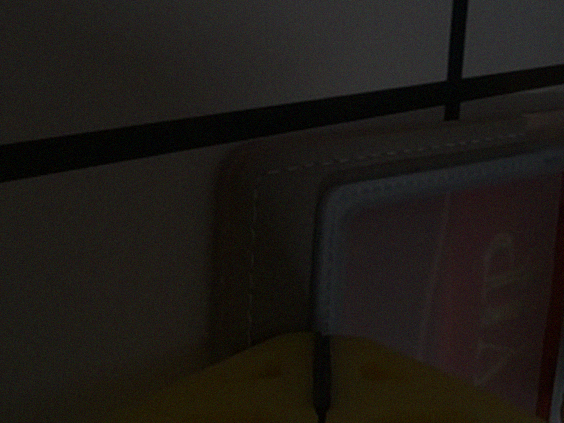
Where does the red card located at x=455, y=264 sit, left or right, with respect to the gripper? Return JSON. {"result": "right"}
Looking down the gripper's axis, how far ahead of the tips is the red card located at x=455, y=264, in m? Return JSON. {"result_m": 0.020}
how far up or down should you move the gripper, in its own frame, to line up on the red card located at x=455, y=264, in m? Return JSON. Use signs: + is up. {"up_m": 0.002}
